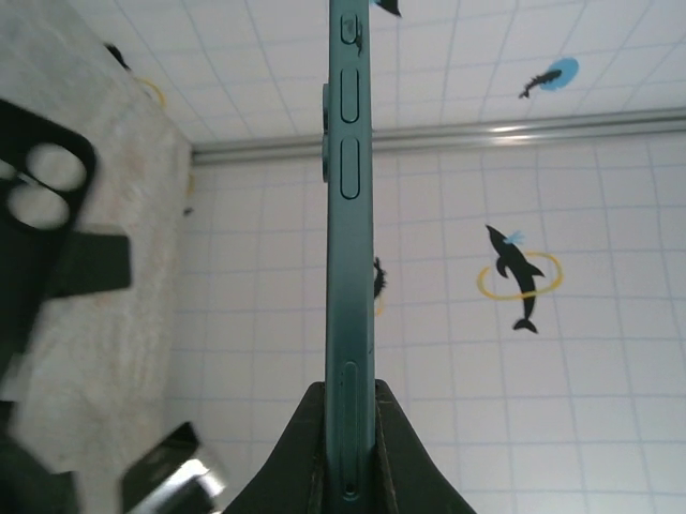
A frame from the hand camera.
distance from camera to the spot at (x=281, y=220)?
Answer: About 76.6cm.
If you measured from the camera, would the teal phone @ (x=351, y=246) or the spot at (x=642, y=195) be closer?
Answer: The teal phone @ (x=351, y=246).
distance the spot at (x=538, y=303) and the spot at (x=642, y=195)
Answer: About 26.0cm.
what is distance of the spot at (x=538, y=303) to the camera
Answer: About 67.5cm.
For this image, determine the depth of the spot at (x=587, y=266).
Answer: About 68.0cm.
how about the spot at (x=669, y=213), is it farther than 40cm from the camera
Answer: Yes.
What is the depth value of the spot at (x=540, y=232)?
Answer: About 70.3cm.
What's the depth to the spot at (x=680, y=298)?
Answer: About 65.1cm.
